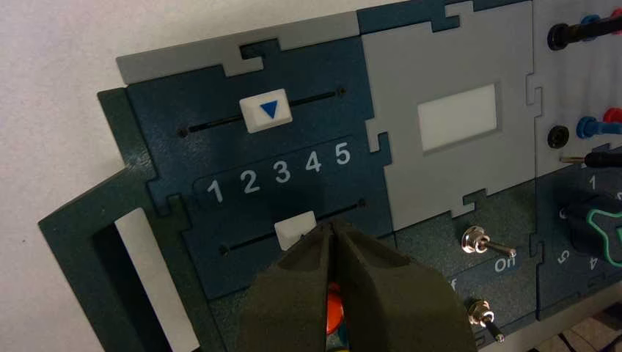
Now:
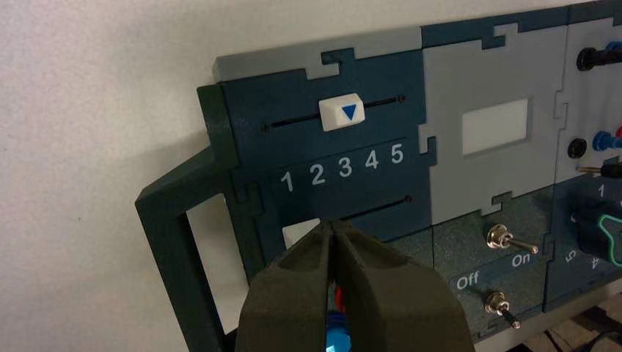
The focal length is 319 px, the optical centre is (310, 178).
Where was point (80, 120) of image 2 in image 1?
[15, 137]
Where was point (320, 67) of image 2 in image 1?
[240, 62]
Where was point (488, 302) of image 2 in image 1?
[470, 312]
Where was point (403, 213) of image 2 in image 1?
[357, 219]
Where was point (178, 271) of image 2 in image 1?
[98, 296]
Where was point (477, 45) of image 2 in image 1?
[426, 27]
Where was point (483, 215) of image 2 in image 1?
[453, 217]
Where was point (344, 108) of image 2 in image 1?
[263, 105]
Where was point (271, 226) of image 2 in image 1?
[201, 241]
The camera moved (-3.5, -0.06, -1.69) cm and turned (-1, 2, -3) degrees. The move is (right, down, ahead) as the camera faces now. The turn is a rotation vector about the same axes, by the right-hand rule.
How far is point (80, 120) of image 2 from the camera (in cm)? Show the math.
In image 1: (15, 137)
Lens distortion: small
Corrected for the turn = (15, 137) rotated by (1, -2, 3) degrees = (-4, 114)
Disparity in x = -4 - 80 = -84 px
Pixels from centre = -4 - 310 = -314 px
Depth = (focal length * move right - pixels from centre * move ahead) / disparity = (319 * (-3.5) - (-314) * (-1.69)) / (-84) = (-1116.5 - 530.66) / (-84) = -1647.16 / (-84) = 19.6 cm
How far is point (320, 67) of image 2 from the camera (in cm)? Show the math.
In image 1: (240, 62)
Lens distortion: small
Corrected for the turn = (240, 62) rotated by (1, -2, 3) degrees = (234, 51)
Disparity in x = 234 - 320 = -86 px
Pixels from centre = 234 - 310 = -76 px
Depth = (focal length * move right - pixels from centre * move ahead) / disparity = (319 * (-3.5) - (-76) * (-1.69)) / (-86) = (-1116.5 - 128.44) / (-86) = -1244.94 / (-86) = 14.5 cm
